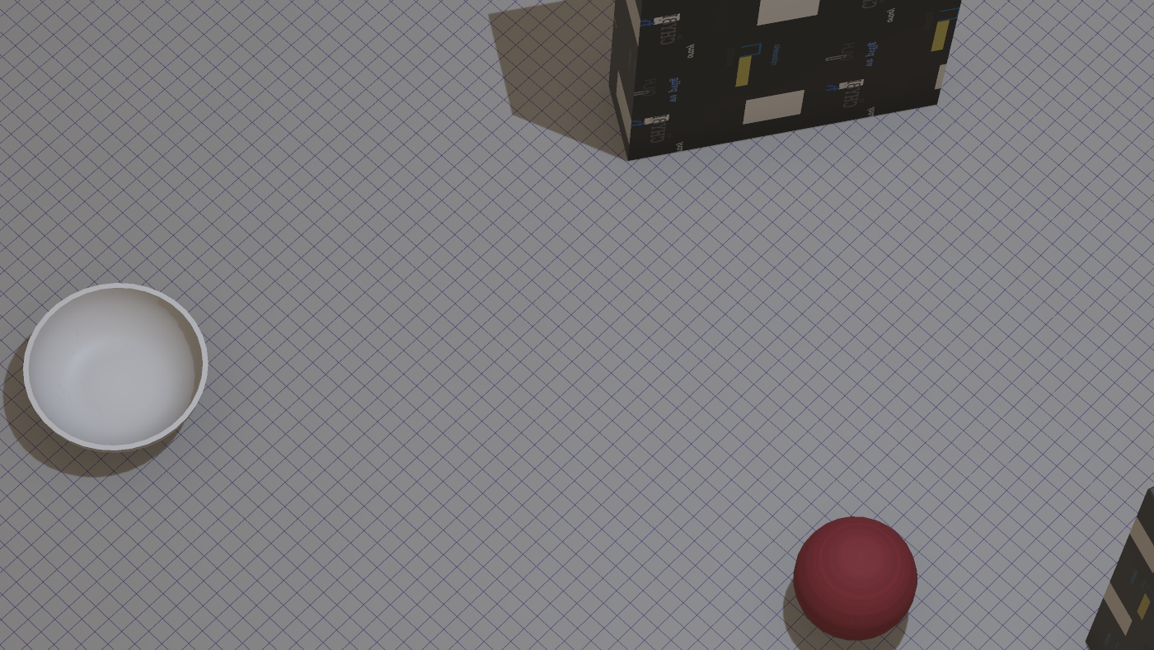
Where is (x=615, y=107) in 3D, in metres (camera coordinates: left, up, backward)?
(-0.023, 0.128, -2.321)

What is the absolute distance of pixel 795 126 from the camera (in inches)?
91.28

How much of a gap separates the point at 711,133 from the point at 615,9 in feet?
0.341

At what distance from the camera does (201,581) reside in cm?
219.1

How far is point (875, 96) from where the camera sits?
2.306 metres

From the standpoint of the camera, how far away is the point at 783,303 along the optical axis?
7.465 ft

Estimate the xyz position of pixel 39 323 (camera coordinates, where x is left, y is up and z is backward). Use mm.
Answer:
(303, 1, -2221)

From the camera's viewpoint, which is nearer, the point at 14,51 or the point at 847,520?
the point at 847,520

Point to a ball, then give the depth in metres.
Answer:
[855, 578], 2.133 metres

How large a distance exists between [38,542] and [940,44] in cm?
58.5

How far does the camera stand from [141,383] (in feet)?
7.338

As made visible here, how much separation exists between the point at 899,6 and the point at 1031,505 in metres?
0.290

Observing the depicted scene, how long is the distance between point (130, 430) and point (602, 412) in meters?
0.267

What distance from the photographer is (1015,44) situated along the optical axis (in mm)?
2353

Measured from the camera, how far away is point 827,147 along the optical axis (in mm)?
2320

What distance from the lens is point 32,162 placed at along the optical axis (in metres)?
2.300
